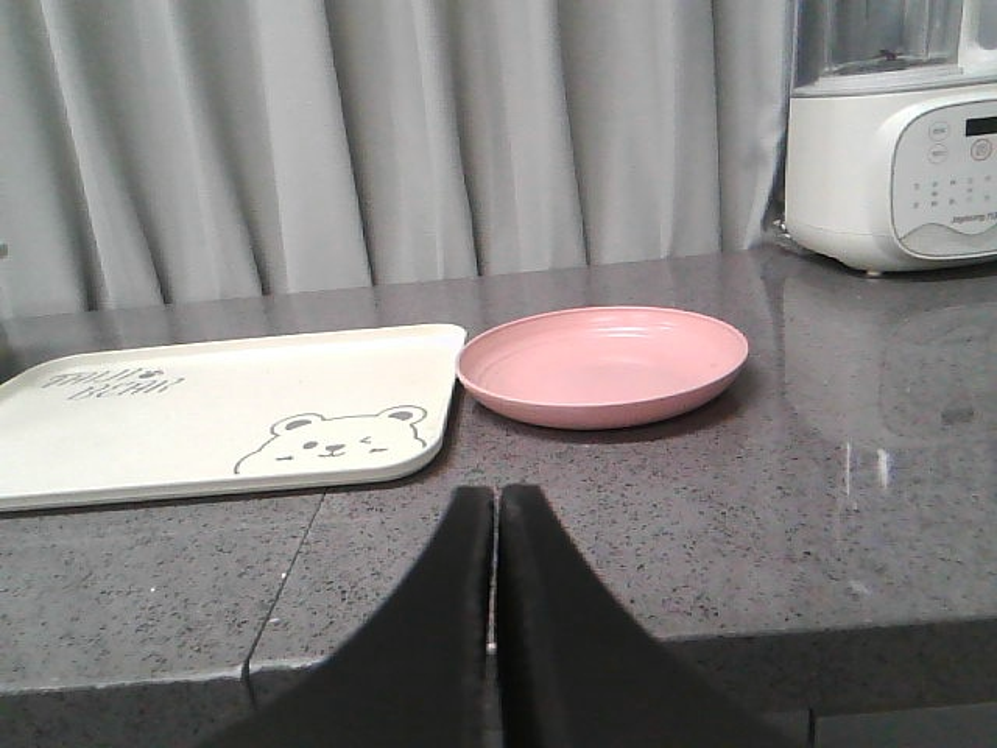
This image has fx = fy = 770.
### Looking at the image, how far left or right of the fingertips is the large cream rectangular plastic tray? I need it in inches.
left: 4.7 inches

### Tell me how much farther the gripper must advance to line up with the large cream rectangular plastic tray. I need it in inches.
roughly 15.4 inches

### Is the pink plate leftwards compared to the claw? Yes or no?
no

### Is the gripper going to be short of the pink plate even after moving 23 inches in the direction it points? Yes or no?
no

